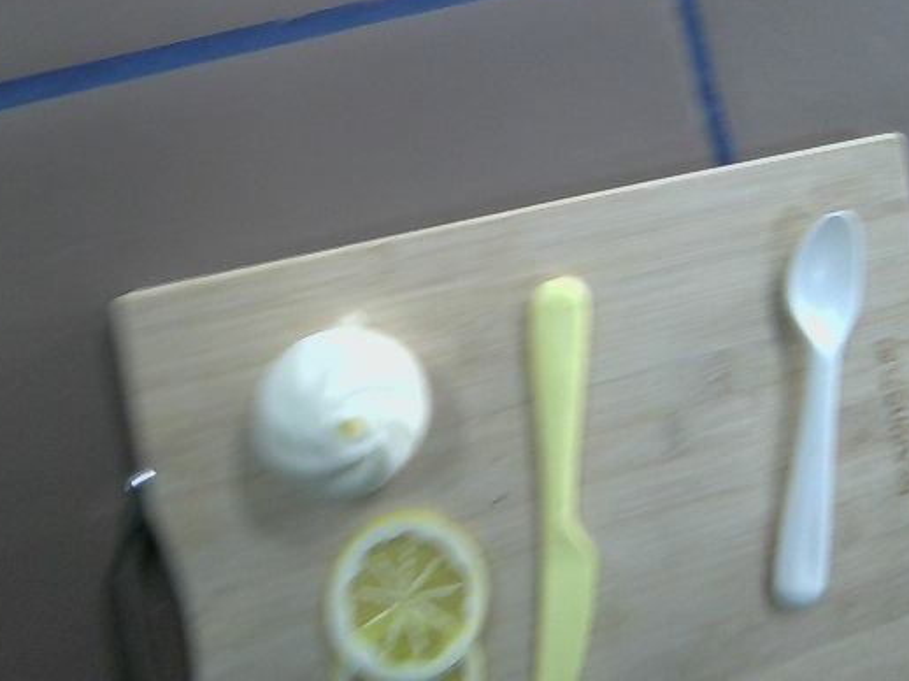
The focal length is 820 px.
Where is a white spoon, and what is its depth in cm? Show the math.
Pixel: (825, 269)
Opposite edges: (810, 603), (828, 214)
Apparent span = √((828 − 810)² + (603 − 214)²) = 389 px
Physical span ≈ 16.1 cm
Distance from the camera = focal length × physical span / apparent span = 820 × 16.1 / 389 = 33.9 cm
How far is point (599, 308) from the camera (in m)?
0.324
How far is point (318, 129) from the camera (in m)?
0.319
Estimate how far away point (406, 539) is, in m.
0.304
